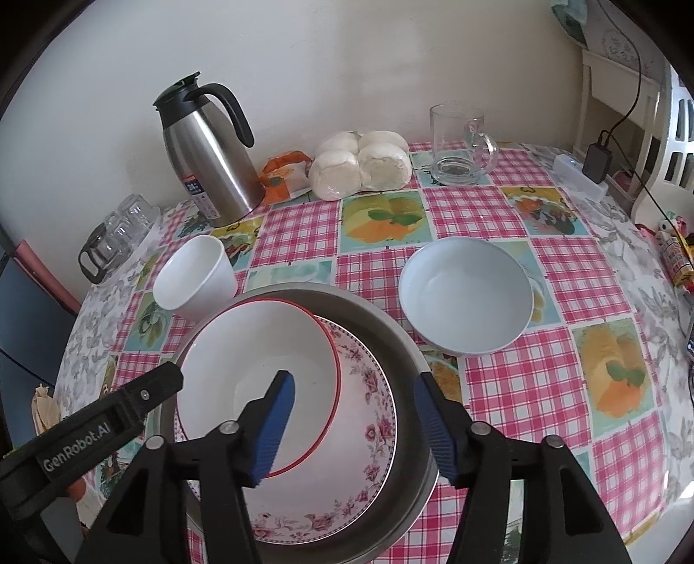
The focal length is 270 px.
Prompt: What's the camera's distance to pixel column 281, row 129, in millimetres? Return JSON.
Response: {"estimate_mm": 466}

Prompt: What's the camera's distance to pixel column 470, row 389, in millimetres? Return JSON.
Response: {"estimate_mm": 208}

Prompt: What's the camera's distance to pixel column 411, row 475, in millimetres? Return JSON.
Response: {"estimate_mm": 139}

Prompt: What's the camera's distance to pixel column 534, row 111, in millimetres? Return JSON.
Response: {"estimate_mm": 372}

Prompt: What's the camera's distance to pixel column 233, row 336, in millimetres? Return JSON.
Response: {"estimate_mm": 187}

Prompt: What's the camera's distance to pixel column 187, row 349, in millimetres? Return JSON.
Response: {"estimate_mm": 209}

